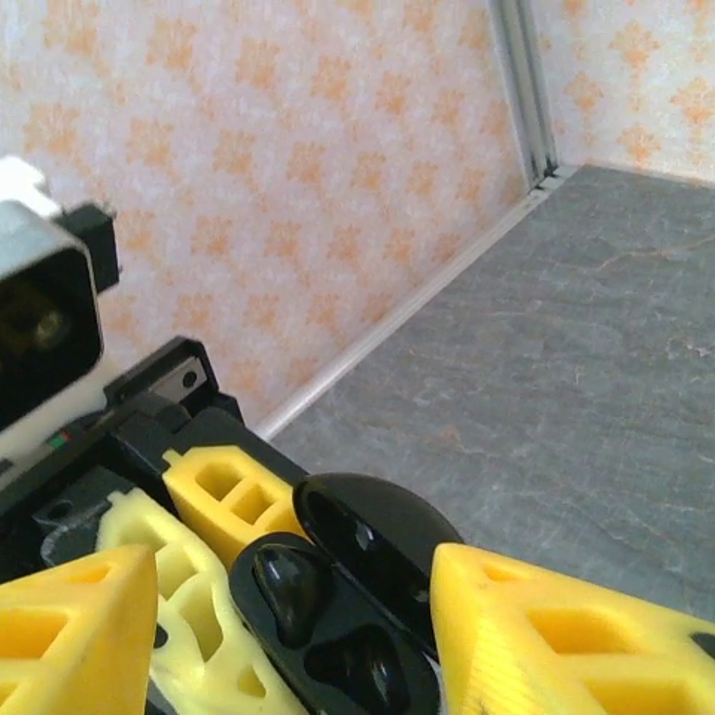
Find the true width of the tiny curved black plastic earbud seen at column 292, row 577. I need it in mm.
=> About 14 millimeters, judging by the image.
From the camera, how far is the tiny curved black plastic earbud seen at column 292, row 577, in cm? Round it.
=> It's 11 centimeters away.
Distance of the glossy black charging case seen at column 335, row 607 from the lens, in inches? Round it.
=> Approximately 5 inches.
